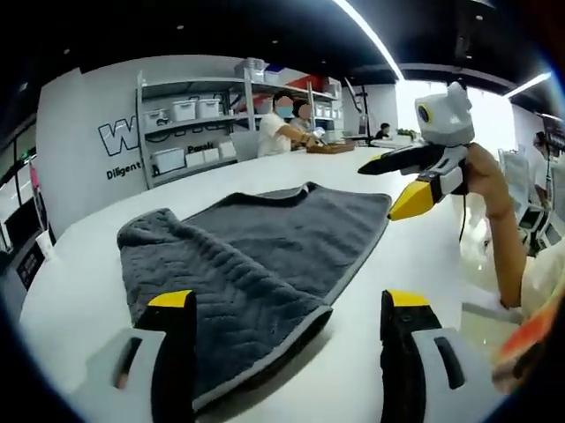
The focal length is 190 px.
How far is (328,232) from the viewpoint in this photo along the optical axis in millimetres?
267

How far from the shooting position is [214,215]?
14.34 inches

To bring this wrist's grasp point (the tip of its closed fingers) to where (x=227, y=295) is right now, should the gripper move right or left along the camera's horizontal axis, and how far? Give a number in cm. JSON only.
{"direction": "left", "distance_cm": 5.2}

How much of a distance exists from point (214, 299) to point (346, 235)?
0.612ft

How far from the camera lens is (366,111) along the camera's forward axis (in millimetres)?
1802

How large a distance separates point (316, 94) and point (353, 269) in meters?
4.060

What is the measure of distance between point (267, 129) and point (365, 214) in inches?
58.11

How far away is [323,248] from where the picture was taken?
23.1cm

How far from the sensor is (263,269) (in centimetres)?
17.1

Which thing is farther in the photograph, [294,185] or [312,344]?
[294,185]

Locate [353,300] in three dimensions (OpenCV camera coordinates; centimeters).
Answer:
(6.4, 8.5, 15.7)

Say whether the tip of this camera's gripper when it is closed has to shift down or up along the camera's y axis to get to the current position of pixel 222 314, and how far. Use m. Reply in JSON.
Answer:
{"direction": "down", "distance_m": 0.035}

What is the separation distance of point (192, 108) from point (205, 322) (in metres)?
2.283

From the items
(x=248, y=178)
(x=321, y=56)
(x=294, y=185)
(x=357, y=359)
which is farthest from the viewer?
(x=321, y=56)

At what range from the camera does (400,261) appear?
19.3 cm

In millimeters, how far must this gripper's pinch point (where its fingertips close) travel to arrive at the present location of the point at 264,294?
30

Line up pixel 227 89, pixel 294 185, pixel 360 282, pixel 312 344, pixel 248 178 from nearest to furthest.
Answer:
pixel 312 344 → pixel 360 282 → pixel 294 185 → pixel 248 178 → pixel 227 89

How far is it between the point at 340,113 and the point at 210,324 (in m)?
5.199

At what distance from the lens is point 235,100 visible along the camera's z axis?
271.9cm

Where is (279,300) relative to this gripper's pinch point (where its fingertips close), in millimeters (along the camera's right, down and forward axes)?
(-3, 17, 7)

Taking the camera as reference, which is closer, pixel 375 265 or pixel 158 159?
pixel 375 265

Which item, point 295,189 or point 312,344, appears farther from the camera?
point 295,189

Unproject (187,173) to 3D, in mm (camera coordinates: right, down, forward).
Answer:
(-1298, -502, 2191)

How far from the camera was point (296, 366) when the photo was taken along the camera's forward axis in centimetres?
10.2

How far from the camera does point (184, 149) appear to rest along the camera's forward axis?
234.7cm

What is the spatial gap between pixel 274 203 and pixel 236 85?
9.059ft

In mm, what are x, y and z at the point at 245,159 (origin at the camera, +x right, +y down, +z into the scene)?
(-412, -525, 1835)
